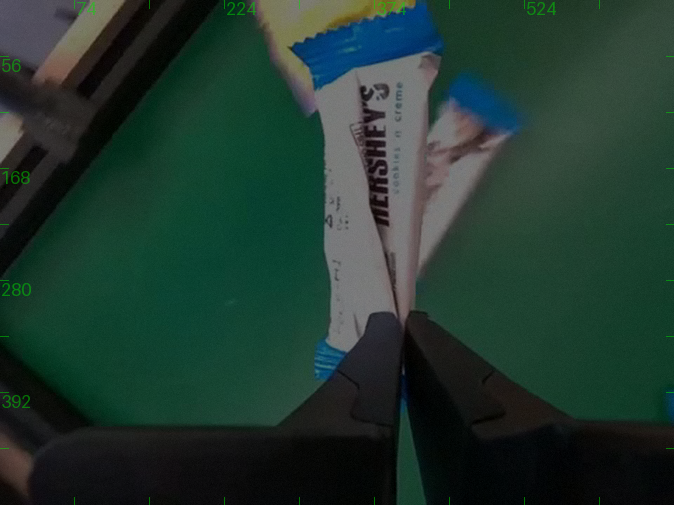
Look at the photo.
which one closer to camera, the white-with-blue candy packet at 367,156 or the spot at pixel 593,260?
The white-with-blue candy packet at 367,156
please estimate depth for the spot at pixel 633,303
19.2 cm
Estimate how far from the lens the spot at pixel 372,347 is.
8.3 cm
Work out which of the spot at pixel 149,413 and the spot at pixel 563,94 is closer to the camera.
The spot at pixel 563,94
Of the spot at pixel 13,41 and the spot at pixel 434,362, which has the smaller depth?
The spot at pixel 434,362
